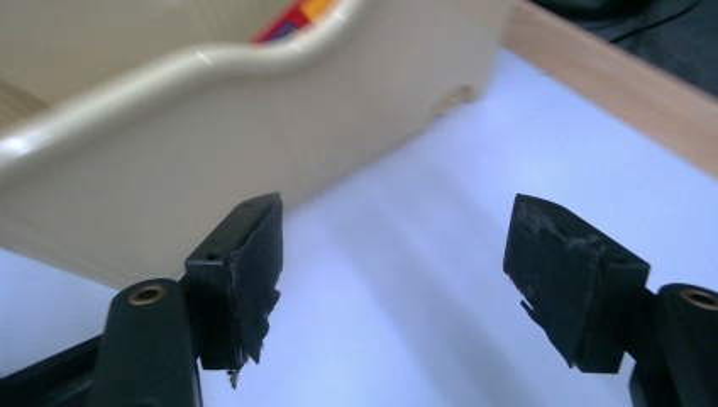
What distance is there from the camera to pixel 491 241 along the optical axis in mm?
257

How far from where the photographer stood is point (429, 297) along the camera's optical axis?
242 mm

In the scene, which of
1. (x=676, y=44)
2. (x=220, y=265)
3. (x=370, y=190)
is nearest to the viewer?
(x=220, y=265)

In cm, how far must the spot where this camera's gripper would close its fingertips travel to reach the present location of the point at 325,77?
12.3

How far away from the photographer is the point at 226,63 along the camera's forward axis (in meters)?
0.159

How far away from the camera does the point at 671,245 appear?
0.796ft

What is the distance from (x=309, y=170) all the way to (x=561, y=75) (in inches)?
10.54

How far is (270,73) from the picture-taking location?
17.8 cm

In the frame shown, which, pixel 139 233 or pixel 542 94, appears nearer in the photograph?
pixel 139 233

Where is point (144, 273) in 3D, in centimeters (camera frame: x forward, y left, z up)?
(24.6, 14.3, -4.7)

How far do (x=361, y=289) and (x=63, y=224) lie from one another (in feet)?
0.556

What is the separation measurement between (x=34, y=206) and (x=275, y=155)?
0.385 ft

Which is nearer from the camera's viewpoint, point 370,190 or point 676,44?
point 370,190

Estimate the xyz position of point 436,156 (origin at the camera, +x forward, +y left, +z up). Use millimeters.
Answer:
(298, -63, 37)

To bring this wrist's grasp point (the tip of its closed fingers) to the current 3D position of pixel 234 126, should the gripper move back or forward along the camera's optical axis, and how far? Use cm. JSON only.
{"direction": "forward", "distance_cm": 8.0}

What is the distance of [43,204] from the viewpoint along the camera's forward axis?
0.163 metres

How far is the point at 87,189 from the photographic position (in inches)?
6.70

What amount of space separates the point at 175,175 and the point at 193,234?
6.1cm

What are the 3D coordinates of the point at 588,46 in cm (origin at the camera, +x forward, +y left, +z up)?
(36.9, -23.2, 15.8)

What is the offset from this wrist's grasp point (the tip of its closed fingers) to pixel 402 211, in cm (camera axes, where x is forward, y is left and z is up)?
(16.4, -2.4, 0.1)

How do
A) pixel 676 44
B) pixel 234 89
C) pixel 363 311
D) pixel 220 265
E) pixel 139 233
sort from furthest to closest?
pixel 676 44
pixel 363 311
pixel 139 233
pixel 234 89
pixel 220 265

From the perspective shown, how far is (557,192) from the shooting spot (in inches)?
10.66

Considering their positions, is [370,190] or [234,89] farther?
[370,190]

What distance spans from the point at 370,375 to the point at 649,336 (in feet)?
0.601

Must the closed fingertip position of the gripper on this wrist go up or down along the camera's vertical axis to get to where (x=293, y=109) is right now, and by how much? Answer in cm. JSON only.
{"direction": "up", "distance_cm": 5.9}

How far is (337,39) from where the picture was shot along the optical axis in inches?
7.41

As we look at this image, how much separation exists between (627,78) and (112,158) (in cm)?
41.3
